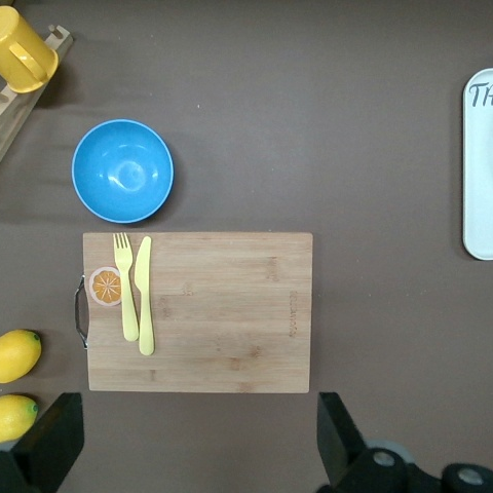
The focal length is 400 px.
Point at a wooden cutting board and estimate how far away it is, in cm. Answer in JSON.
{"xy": [230, 295], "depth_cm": 57.3}
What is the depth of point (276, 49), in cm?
55.3
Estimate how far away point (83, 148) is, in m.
0.527
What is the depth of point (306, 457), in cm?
60.9
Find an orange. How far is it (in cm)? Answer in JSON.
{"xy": [105, 279], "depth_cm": 57.3}
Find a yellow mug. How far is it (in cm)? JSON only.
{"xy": [2, 36], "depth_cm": 44.3}
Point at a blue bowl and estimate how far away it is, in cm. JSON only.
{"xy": [121, 159], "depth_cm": 55.7}
